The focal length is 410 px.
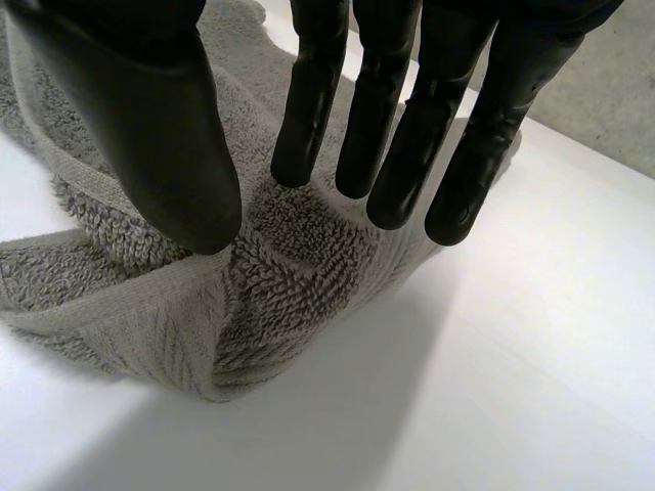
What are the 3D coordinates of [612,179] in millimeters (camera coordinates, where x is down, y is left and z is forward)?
(-79, -363, 502)

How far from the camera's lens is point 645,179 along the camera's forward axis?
0.549m

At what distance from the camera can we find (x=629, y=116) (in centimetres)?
55.5

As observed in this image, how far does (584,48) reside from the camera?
54.8 centimetres

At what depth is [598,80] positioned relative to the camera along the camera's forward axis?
556mm

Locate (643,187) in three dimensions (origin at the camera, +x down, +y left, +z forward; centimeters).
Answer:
(-7.0, -41.1, 51.4)

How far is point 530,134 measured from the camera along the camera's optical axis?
0.542 metres

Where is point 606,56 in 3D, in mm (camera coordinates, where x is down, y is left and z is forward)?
(-251, -383, 541)

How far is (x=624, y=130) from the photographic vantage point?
1.852 feet

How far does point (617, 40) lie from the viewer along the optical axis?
1.736 feet

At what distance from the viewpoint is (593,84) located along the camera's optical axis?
56.0 centimetres

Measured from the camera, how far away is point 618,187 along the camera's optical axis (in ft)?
1.576
